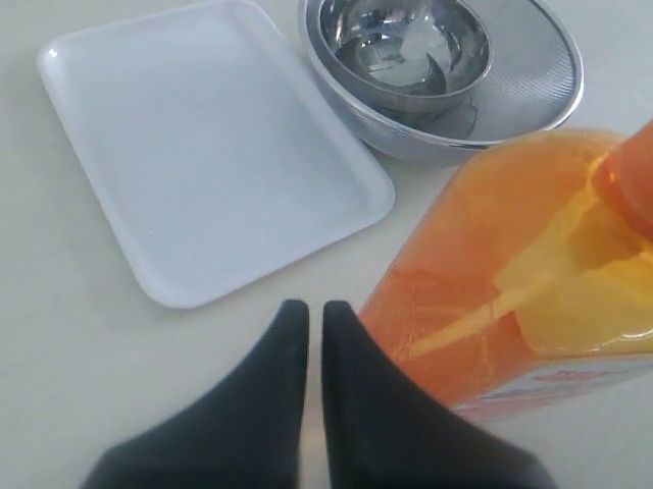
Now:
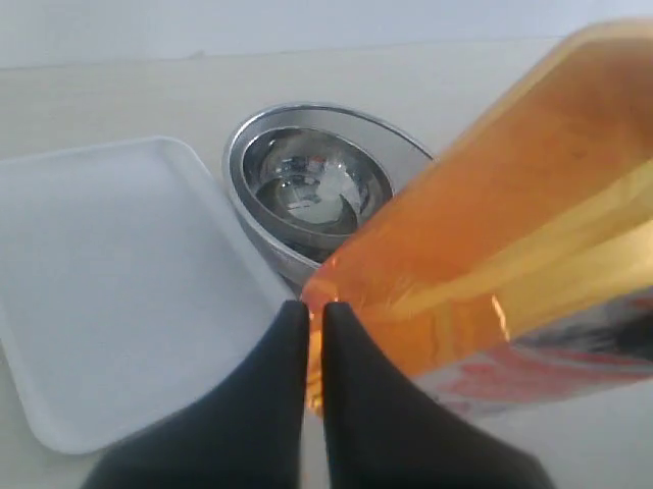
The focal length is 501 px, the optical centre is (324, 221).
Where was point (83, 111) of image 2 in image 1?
out of view
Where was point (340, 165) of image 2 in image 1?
[427, 17]
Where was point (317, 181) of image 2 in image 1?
[400, 39]
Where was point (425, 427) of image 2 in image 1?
on the gripper
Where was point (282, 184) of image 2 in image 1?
[361, 44]
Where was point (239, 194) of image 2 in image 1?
[318, 53]
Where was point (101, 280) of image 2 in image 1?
[188, 150]
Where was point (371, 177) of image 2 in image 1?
[465, 31]
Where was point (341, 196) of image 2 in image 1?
[428, 55]
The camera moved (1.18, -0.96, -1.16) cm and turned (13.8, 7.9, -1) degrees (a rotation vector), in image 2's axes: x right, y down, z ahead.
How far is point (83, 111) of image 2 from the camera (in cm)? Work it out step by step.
Same point in image 1: out of view, so can't triangulate
Estimated depth ~ 52.5 cm
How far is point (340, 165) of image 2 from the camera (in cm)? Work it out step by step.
Same point in image 1: (427, 17)
Lens distortion: small
With the camera's turn undone = (427, 17) rotated by (-13.8, -7.9, 1) degrees = (354, 151)
Parallax in x = 354 - 340 = 14 px
Pixels from centre = 354 - 324 = 30 px
Depth = (focal length * move right - pixels from centre * move ahead) / parallax = (501 * 1.18 - 30 * (-1.16)) / 14 = (591.18 - (-34.8)) / 14 = 625.98 / 14 = 44.7 cm
